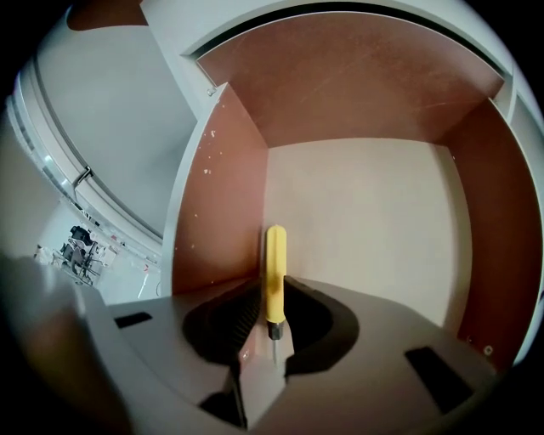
the point at x=155, y=228 z-depth (centimeters) = 35
true distance the point at x=268, y=319 to the yellow-handled screwdriver near x=274, y=273 (centimeters) = 5
the yellow-handled screwdriver near x=274, y=273 camera range (centimeters) = 11
